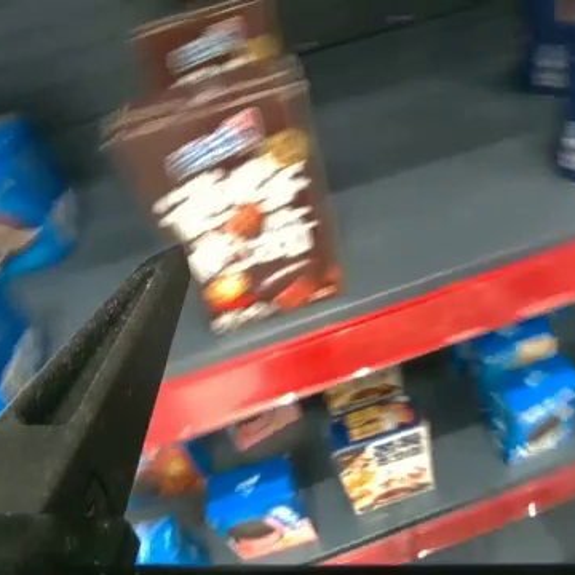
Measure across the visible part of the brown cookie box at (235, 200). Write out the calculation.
Real span ~ 14.3 cm
Edge pixels: (197, 85), (273, 314)
Span in the image = sqrt((273 - 197)**2 + (314 - 85)**2) = 241 px
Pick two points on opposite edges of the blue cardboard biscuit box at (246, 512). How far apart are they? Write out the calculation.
Real span ~ 9.5 cm
Edge pixels: (210, 524), (297, 497)
Span in the image = sqrt((297 - 210)**2 + (524 - 497)**2) = 91 px
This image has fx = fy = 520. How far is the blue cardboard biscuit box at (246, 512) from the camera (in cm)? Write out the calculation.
Distance = focal length * real span / span in the image = 520 * 9.5 / 91 = 54.3 cm
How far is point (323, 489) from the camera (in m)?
0.657
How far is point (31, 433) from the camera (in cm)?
7.4
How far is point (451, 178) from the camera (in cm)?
41.6
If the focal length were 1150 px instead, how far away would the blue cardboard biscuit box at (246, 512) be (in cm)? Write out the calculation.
Distance = focal length * real span / span in the image = 1150 * 9.5 / 91 = 120.1 cm
